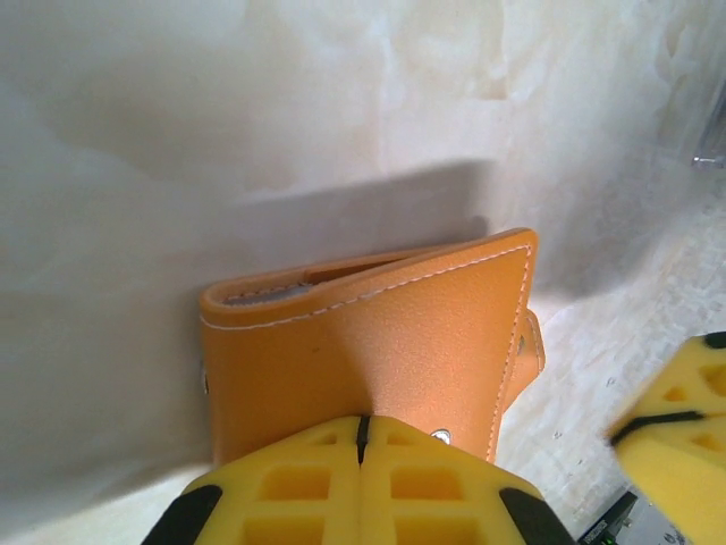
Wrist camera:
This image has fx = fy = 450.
Input: Taking the spot at [509, 70] as the closer one, how much farther is the spot at [571, 157]? Use mm. Number only.
Output: 31
Input: For this image, determine the depth of the spot at [51, 450]. Use mm. Number only.
Output: 69
Input: What distance is the spot at [268, 309] from the camera at? Use mm. Number only.
Output: 70
Input: Quick one: depth of the spot at [161, 368]? Use mm. Number only.
Output: 75
Input: So how far away from us is the spot at [267, 70] in this picture? Use mm. Number only.
Output: 66
